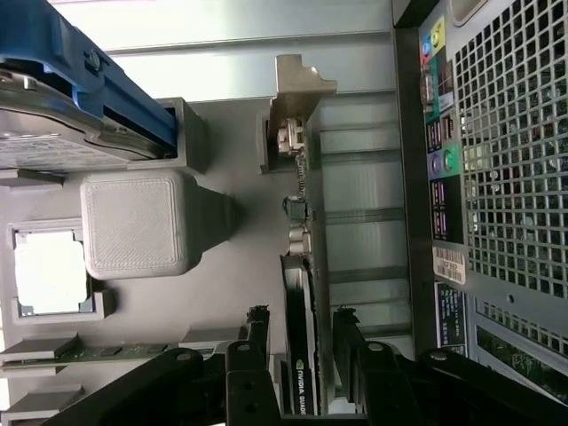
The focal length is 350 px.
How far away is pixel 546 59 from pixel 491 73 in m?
0.034

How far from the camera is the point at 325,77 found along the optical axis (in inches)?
9.21

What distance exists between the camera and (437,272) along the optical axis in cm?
21.5

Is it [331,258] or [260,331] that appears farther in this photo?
[331,258]

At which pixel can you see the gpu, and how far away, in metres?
(302, 356), 0.157 metres

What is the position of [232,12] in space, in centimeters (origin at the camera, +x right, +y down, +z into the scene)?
(-3.4, -13.8, 23.4)

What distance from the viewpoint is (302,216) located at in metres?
0.164

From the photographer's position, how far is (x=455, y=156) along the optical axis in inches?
7.28

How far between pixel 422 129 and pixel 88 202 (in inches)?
7.59

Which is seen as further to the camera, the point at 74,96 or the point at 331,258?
the point at 331,258

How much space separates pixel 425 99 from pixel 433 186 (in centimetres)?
5.2

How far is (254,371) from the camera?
3.58 inches

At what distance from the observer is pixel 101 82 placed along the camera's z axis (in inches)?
4.35

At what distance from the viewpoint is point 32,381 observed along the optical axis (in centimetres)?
23.0

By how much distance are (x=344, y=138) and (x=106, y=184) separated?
0.574 ft

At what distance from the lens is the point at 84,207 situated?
92 mm

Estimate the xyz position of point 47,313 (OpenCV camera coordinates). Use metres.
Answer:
(-0.148, 0.061, 0.217)
